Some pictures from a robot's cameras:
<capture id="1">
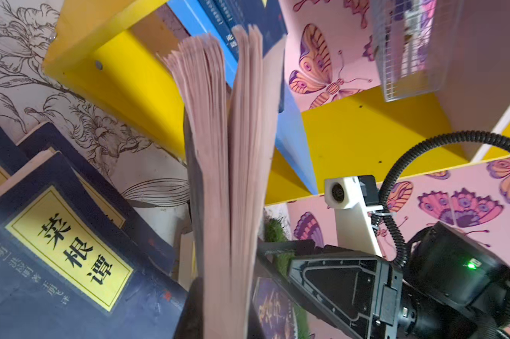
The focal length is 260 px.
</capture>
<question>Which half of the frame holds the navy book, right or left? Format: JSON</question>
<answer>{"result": "left"}</answer>
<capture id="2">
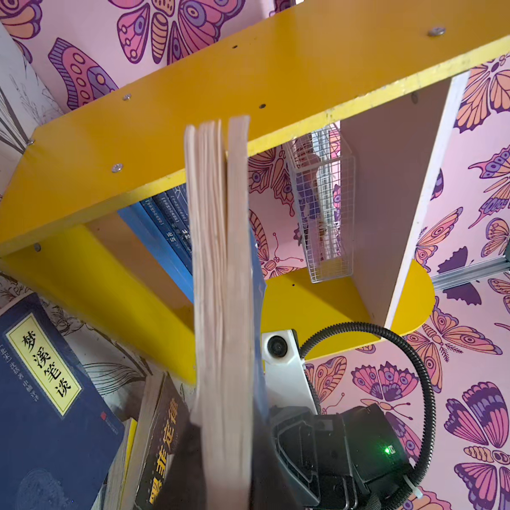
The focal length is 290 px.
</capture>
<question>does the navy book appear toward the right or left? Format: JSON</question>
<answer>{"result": "left"}</answer>
